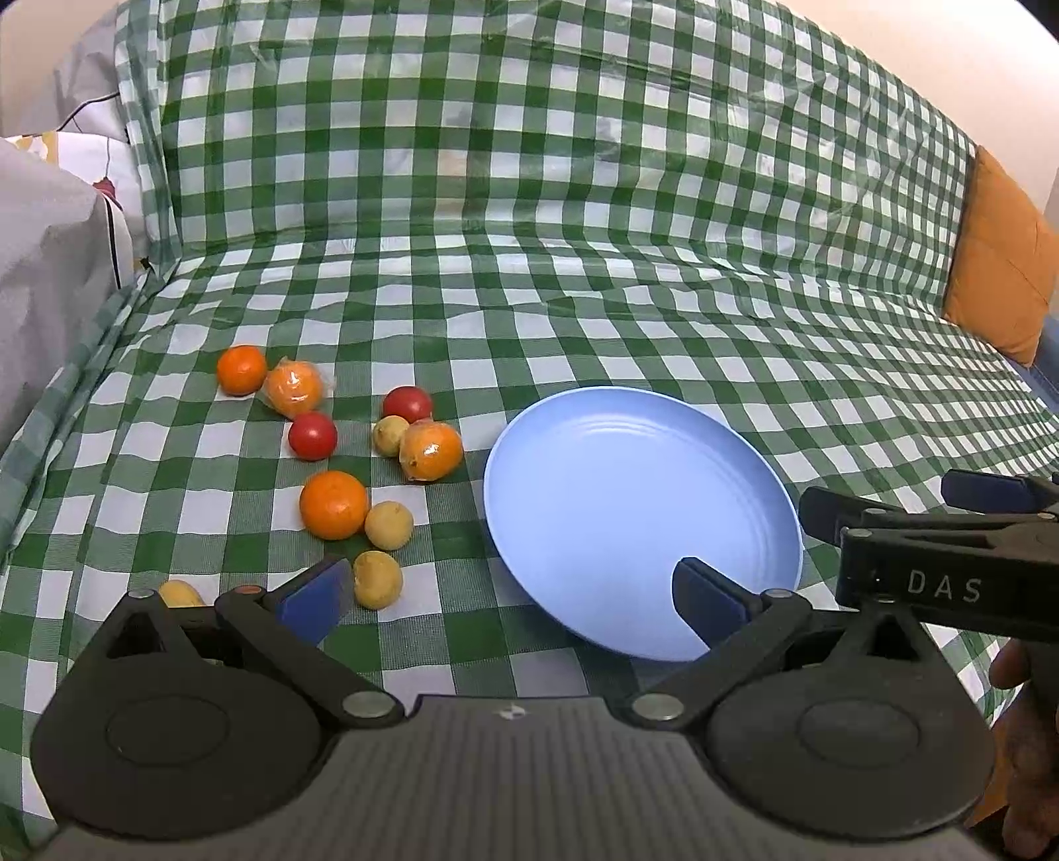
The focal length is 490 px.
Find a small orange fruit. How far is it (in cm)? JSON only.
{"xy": [332, 503], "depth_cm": 24.7}
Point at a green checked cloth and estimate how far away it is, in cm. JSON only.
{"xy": [490, 204], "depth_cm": 53.4}
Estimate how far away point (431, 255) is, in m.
0.49
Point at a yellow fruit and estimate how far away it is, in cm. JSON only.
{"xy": [376, 572], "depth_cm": 22.8}
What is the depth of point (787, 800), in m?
0.04
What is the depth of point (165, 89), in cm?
33.1
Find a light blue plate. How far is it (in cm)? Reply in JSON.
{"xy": [608, 485], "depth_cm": 31.1}
